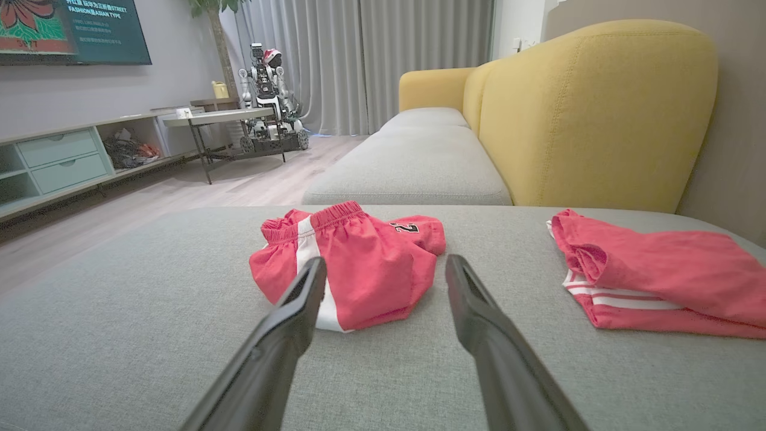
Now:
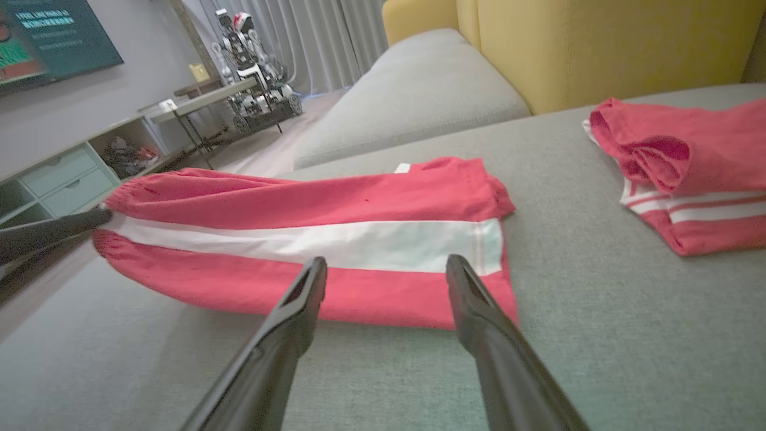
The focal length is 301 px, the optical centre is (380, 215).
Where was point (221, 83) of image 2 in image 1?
[238, 105]
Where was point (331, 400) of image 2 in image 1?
[339, 387]
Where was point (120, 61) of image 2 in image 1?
[148, 62]
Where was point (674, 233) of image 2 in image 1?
[593, 311]
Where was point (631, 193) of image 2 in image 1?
[571, 279]
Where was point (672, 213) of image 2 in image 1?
[594, 298]
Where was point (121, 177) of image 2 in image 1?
[116, 167]
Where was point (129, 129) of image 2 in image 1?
[137, 124]
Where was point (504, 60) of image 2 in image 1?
[497, 151]
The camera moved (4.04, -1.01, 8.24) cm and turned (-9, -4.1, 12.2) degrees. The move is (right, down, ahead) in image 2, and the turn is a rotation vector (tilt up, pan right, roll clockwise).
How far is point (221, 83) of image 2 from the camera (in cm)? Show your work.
In image 1: (238, 105)
Lens distortion: small
Corrected for the turn = (238, 105) rotated by (9, 4.1, -12.2) degrees = (230, 85)
Shift in x = 230 - 221 = 9 px, too small to triangulate
Depth: about 306.2 cm
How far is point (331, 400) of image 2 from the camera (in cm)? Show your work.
In image 1: (339, 387)
Lens distortion: small
Corrected for the turn = (339, 387) rotated by (9, 4.1, -12.2) degrees = (392, 331)
Shift in y = 331 - 400 = -69 px
Pixels from centre = 331 - 215 = 116 px
Depth = (focal length * move down - pixels from centre * move ahead) / shift = (301 * (-1.01) - 116 * 8.24) / (-69) = (-304.01 - 955.84) / (-69) = -1259.85 / (-69) = 18.3 cm
